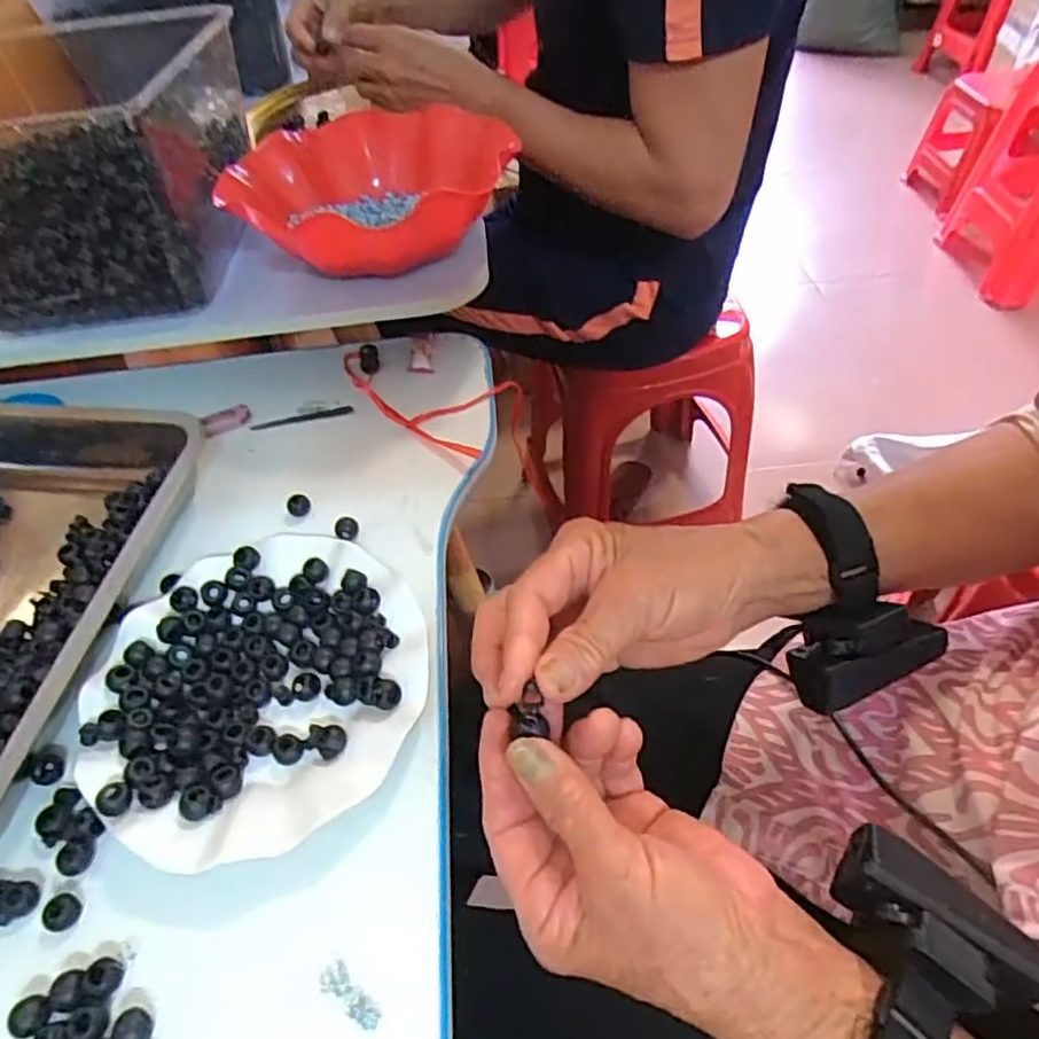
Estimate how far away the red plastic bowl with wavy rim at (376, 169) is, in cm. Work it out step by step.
Edges: (212, 192), (502, 176)
True size ~ 23.2 cm
Size in pixels = sqrt((502 - 212)**2 + (192 - 176)**2) = 290 px
Focal length ~ 690 px
Depth = focal length * true size / size in pixels = 690 * 23.2 / 290 = 55.2 cm
